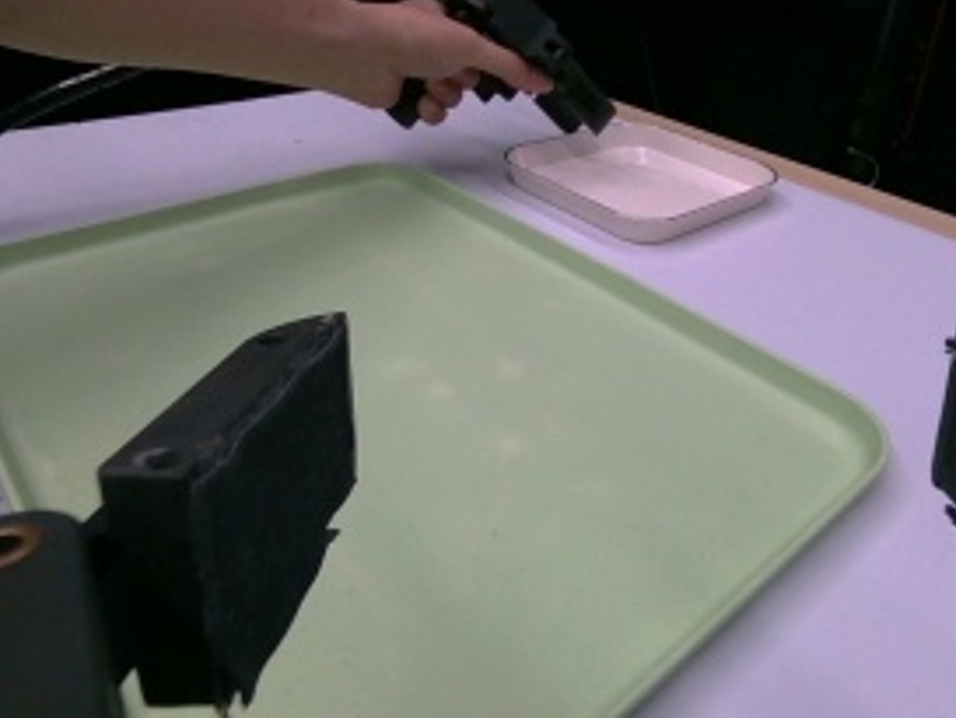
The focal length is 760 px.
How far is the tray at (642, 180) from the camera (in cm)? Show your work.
Real size ~ 16.5 cm
Opposite edges: (524, 144), (737, 215)
Size in pixels = sqrt((737 - 524)**2 + (215 - 144)**2) = 225 px
Depth = focal length * real size / size in pixels = 760 * 16.5 / 225 = 55.7 cm
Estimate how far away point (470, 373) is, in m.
0.33
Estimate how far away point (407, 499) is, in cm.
26.8
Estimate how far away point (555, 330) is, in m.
0.37
